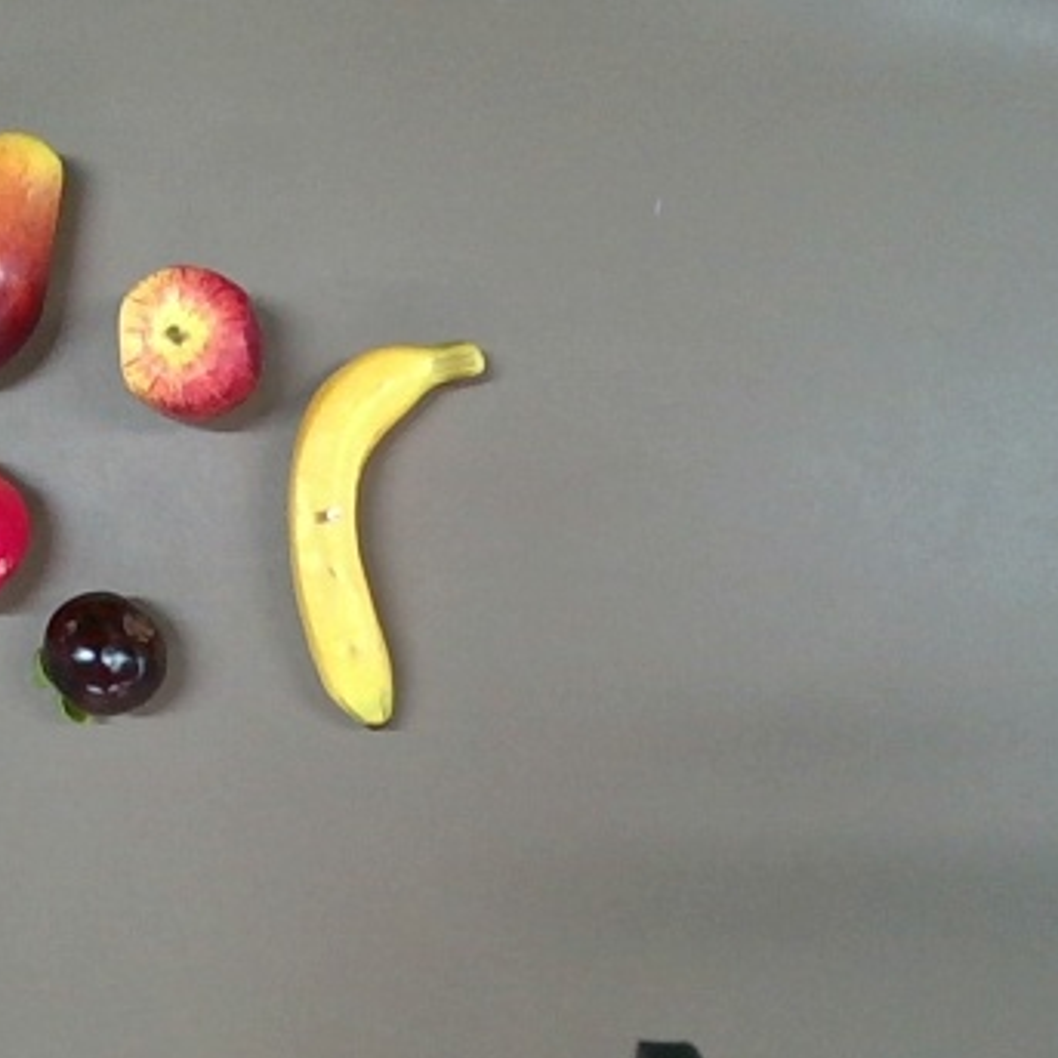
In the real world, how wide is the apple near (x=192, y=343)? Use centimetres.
6.3 cm
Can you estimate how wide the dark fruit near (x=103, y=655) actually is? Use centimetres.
6.0 cm
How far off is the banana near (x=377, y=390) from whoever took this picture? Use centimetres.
57.0 cm
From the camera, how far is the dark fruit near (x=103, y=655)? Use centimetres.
56.8 cm
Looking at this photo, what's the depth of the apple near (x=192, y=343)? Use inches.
21.4 in
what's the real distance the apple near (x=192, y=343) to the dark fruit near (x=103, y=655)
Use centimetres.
15.1 cm
